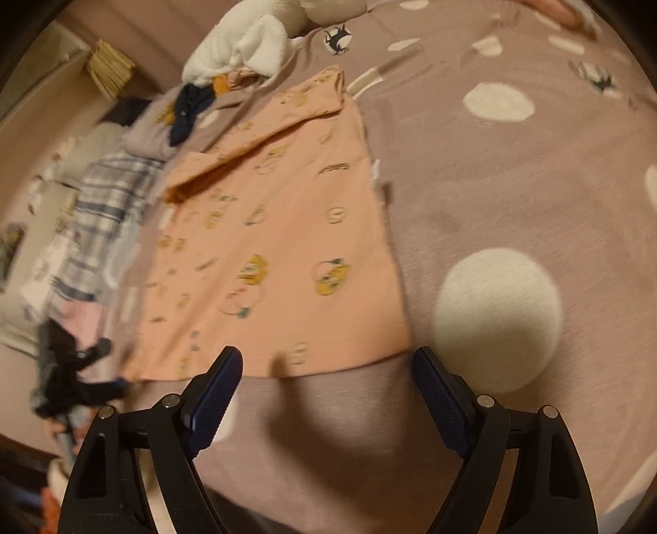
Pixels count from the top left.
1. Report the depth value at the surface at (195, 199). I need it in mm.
341
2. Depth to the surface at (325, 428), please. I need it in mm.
119
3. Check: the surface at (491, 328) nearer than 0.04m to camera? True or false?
False.
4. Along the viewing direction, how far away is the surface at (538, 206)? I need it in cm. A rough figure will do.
10
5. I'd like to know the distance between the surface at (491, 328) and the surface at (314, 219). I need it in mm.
129
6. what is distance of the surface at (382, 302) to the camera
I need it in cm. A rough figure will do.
12
